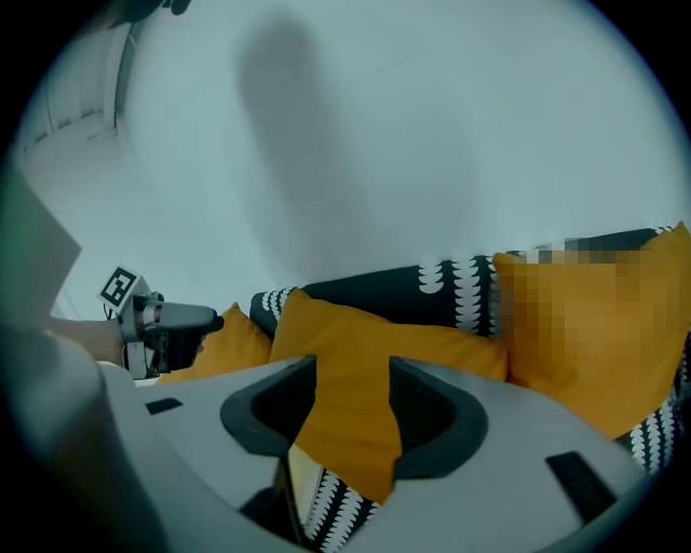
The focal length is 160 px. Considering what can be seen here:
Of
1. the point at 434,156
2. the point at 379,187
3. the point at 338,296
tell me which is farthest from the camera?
the point at 338,296

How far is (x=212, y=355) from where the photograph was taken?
18.04 inches

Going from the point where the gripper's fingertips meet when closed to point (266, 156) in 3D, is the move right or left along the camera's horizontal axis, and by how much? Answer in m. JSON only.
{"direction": "left", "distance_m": 0.184}

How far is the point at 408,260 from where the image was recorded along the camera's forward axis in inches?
13.43

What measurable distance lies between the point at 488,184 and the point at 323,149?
0.999ft

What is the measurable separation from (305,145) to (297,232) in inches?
8.29

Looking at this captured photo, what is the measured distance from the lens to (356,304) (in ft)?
1.293

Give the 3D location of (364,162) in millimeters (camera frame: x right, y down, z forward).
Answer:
(32, -208, 260)

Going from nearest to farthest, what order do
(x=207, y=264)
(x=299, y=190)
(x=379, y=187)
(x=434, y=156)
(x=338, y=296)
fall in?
(x=434, y=156) < (x=379, y=187) < (x=299, y=190) < (x=338, y=296) < (x=207, y=264)

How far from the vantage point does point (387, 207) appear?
0.969 feet

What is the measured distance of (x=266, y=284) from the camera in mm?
609

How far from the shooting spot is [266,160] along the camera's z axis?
316 millimetres

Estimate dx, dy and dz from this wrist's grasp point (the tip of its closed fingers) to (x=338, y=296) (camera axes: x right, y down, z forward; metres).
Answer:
(-0.015, -0.001, 0.319)

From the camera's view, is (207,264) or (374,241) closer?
(374,241)

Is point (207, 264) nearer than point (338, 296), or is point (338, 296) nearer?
point (338, 296)

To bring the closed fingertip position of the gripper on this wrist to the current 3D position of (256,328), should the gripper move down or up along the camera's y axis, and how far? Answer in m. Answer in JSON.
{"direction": "down", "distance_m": 0.167}

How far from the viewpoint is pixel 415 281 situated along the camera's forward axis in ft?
1.055

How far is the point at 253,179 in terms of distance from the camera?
360 millimetres

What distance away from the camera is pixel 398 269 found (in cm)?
35.3

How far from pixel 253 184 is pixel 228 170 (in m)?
0.116

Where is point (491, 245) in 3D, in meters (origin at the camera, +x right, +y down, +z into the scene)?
(0.277, -0.060, 0.249)

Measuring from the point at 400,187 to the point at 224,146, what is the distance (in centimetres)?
49.3

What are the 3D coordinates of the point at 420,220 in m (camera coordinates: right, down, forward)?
(0.139, -0.106, 0.284)

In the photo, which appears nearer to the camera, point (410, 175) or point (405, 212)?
point (410, 175)

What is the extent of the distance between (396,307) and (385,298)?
0.100 ft

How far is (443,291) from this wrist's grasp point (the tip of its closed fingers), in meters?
0.266

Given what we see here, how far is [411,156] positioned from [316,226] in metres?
0.251
